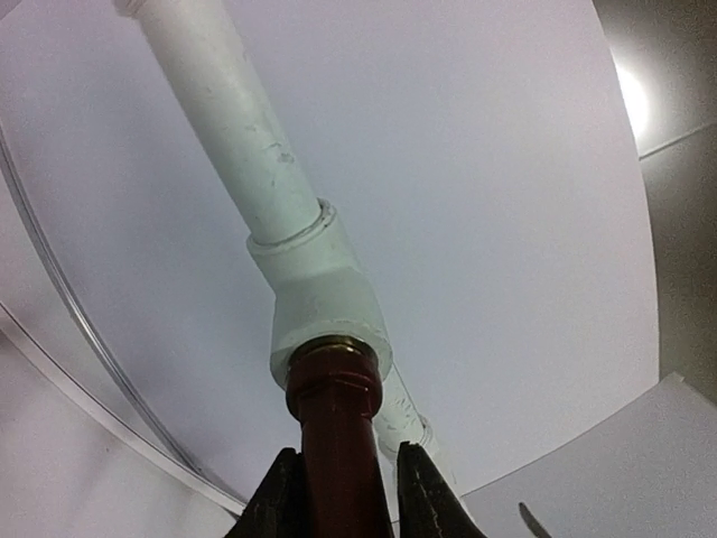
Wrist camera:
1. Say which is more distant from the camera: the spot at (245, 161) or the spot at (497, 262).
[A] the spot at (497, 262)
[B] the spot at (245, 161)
A
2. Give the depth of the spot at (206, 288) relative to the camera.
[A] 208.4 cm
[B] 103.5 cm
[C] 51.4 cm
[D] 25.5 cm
C
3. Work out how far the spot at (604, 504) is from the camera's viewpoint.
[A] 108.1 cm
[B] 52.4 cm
B
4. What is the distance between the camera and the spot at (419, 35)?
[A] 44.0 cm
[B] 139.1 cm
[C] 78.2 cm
A
